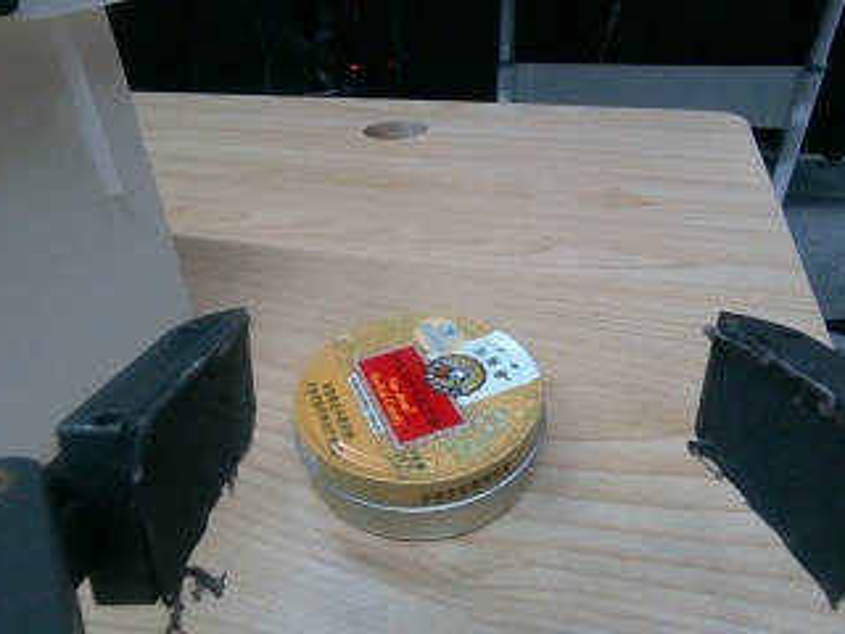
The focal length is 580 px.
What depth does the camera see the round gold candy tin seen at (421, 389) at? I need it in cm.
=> 16.3
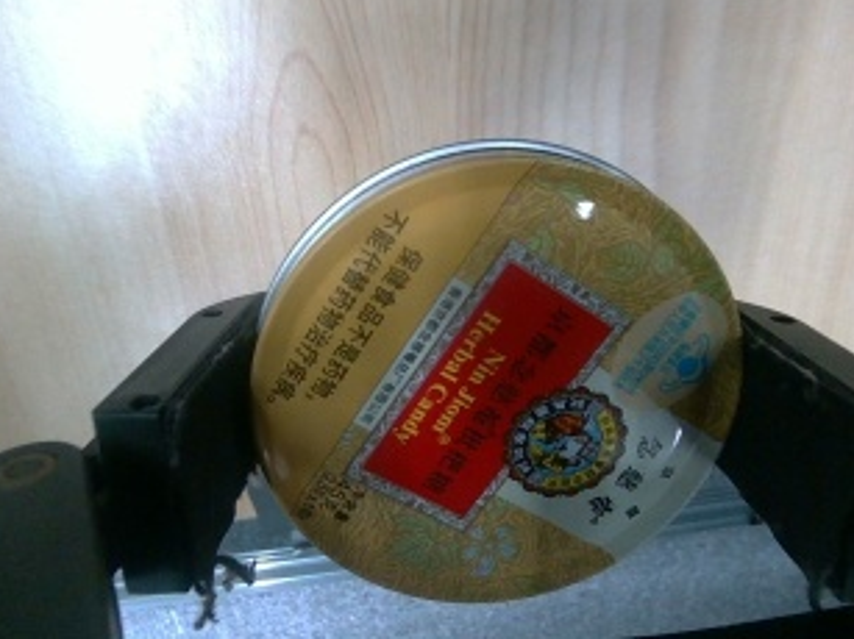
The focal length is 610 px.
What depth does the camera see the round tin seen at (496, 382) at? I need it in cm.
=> 8.0
